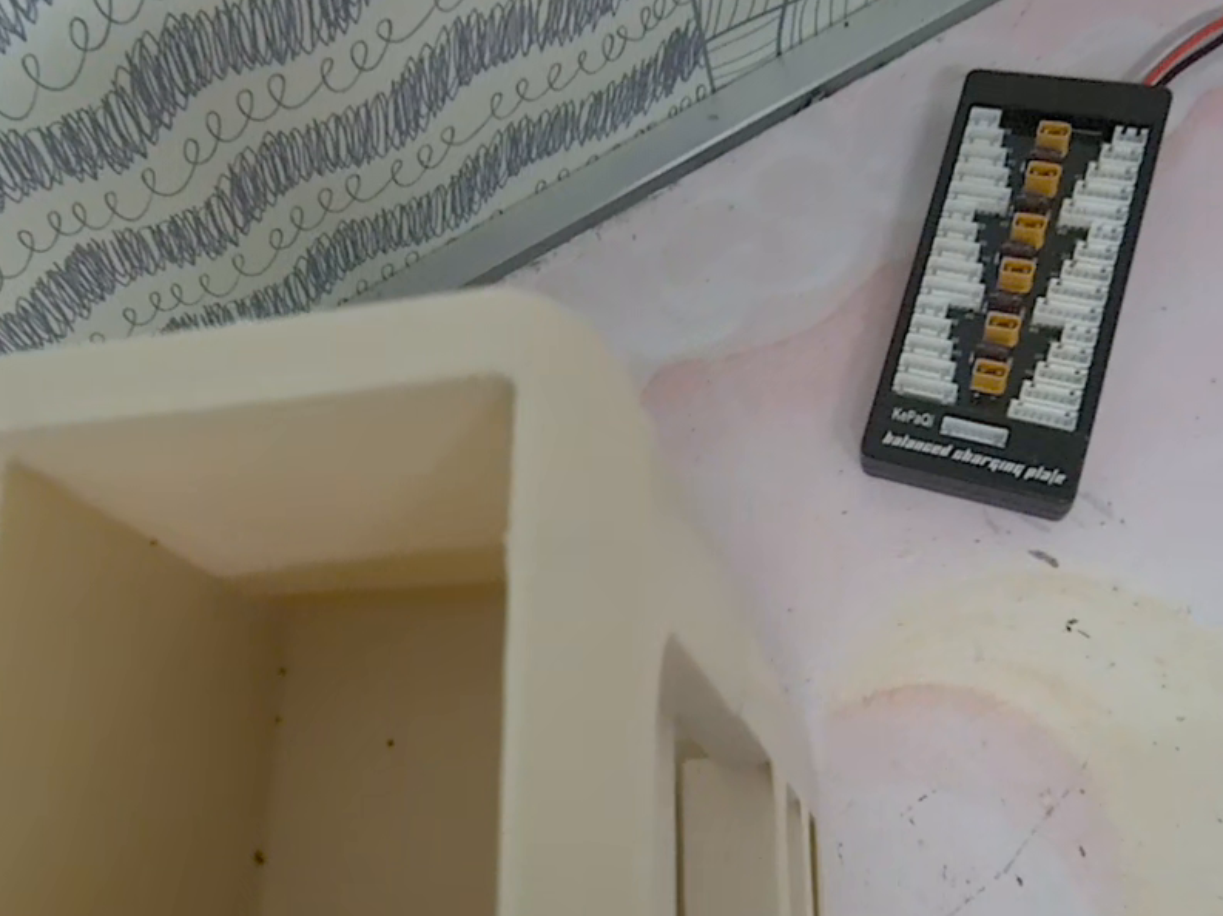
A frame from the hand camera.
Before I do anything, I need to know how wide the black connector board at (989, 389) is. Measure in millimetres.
65 mm
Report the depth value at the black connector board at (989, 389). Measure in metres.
0.341 m
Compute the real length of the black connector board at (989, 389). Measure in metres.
0.144 m
